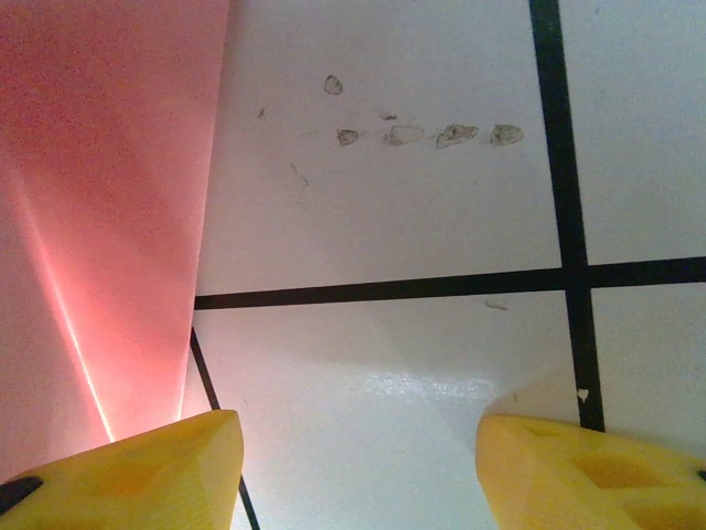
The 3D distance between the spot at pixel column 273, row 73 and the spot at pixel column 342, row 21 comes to 1.8cm.
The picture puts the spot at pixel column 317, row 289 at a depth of 9.9cm.
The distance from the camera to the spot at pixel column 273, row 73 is 8.7cm.
